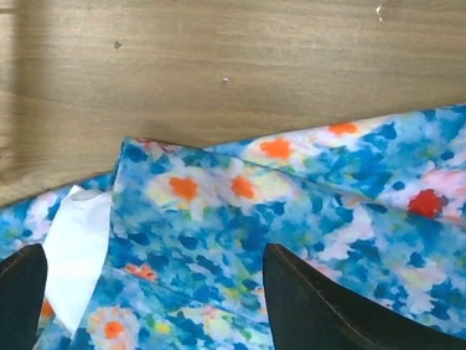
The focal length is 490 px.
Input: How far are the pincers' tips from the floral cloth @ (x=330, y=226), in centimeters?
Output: It measures 17.4 cm.
